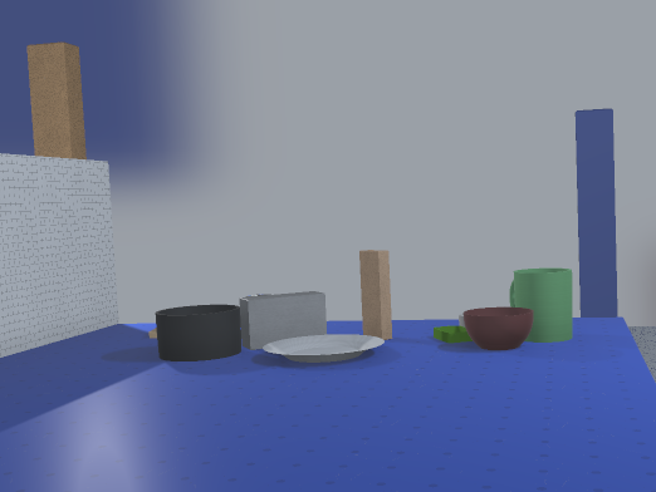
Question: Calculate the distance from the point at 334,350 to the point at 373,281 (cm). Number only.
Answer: 14.7

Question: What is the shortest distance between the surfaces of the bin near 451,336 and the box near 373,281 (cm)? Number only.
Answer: 6.3

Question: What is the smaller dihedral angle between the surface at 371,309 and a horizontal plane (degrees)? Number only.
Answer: 90

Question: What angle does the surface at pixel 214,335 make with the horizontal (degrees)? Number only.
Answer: 89

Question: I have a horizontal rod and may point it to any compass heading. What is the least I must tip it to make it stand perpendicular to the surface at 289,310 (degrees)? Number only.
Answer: 0

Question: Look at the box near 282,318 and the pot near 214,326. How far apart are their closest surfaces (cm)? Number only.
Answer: 0.9

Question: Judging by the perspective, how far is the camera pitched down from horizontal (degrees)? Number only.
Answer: 3

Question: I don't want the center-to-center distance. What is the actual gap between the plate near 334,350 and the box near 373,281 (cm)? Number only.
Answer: 4.9

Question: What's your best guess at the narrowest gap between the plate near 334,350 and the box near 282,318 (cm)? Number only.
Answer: 2.6

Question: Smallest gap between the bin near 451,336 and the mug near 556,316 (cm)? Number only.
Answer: 6.3

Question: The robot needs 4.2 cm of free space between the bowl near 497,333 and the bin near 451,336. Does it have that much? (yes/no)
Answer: No.

